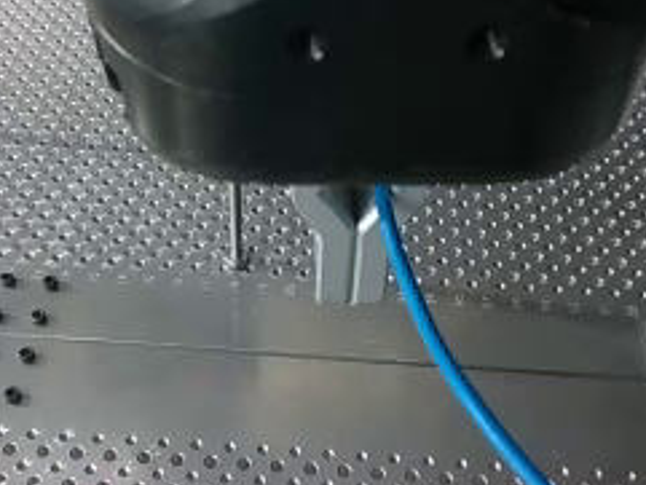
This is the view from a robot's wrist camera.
- depth at point column 641, row 464: 0.505 metres.
- camera-to-point column 475, row 355 distance: 0.549 metres.
- point column 475, row 355 ↔ point column 68, row 137 distance: 0.372 metres.
- farther from viewpoint point column 459, row 290 vs point column 92, row 443: Point column 459, row 290.
- line length point column 585, row 282 to point column 641, row 464: 0.141 metres.
- point column 68, row 137 z distance from camera: 0.669 metres.
- depth of point column 221, row 204: 0.627 metres.
- point column 585, row 282 distance from lens: 0.597 metres.
